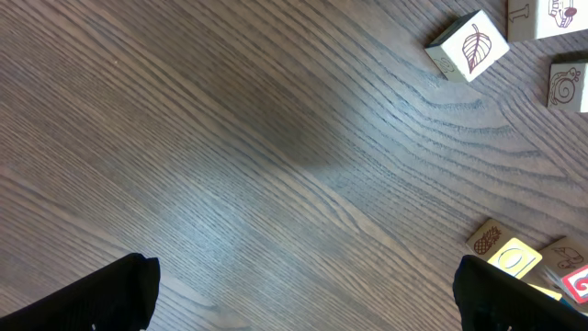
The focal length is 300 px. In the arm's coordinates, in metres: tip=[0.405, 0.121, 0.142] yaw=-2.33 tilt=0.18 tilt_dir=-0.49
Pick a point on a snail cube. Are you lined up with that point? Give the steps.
Snail cube: pixel (568, 73)
Where the gripper would land: (303, 158)
Gap right in the image ≈ 0.169 m
Gap up in the image ≈ 0.066 m
Image right, in the arm's axes = (cos(yaw), sin(yaw)) = (cos(-2.33), sin(-2.33)) = (-0.688, -0.725)
Image up, in the arm's axes = (-sin(yaw), cos(yaw)) = (0.725, -0.688)
Move = gap right × image right + gap up × image up = 0.169 × (-0.688, -0.725) + 0.066 × (0.725, -0.688) = (-0.068, -0.168) m
Target = tip + move = (0.405, 0.121) + (-0.068, -0.168) = (0.337, -0.047) m
Distance to move = √((-0.068)² + (-0.168)²) = 0.181 m
Lined up (within 0.02 m)? 0.181 ≥ 0.02, so no
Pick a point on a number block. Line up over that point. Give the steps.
Number block: pixel (564, 265)
Where the gripper would land: (303, 158)
Gap right in the image ≈ 0.200 m
Gap up in the image ≈ -0.072 m
Image right, in the arm's axes = (cos(yaw), sin(yaw)) = (cos(-2.33), sin(-2.33)) = (-0.688, -0.725)
Image up, in the arm's axes = (-sin(yaw), cos(yaw)) = (0.725, -0.688)
Move = gap right × image right + gap up × image up = 0.200 × (-0.688, -0.725) + (-0.072) × (0.725, -0.688) = (-0.190, -0.095) m
Target = tip + move = (0.405, 0.121) + (-0.190, -0.095) = (0.215, 0.026) m
Distance to move = √((-0.190)² + (-0.095)²) = 0.212 m
Lined up already (within 0.02 m)? 0.212 ≥ 0.02, so no
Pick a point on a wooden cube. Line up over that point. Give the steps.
Wooden cube: pixel (470, 45)
Where the gripper would land: (303, 158)
Gap right in the image ≈ 0.099 m
Gap up in the image ≈ 0.082 m
Image right, in the arm's axes = (cos(yaw), sin(yaw)) = (cos(-2.33), sin(-2.33)) = (-0.688, -0.725)
Image up, in the arm's axes = (-sin(yaw), cos(yaw)) = (0.725, -0.688)
Move = gap right × image right + gap up × image up = 0.099 × (-0.688, -0.725) + 0.082 × (0.725, -0.688) = (-0.009, -0.128) m
Target = tip + move = (0.405, 0.121) + (-0.009, -0.128) = (0.396, -0.007) m
Distance to move = √((-0.009)² + (-0.128)²) = 0.128 m
Lined up already (within 0.02 m)? 0.128 ≥ 0.02, so no
